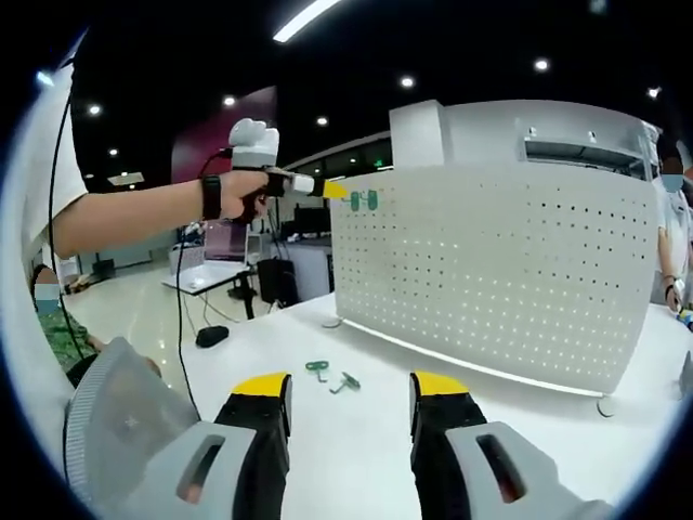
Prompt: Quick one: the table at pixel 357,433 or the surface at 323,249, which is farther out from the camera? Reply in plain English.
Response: The farther one is the surface at 323,249.

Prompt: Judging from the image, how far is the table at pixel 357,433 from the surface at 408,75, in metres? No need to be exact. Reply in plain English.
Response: Somewhere around 3.2 m.

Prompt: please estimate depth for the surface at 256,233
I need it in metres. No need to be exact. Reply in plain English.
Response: Somewhere near 4.9 m.

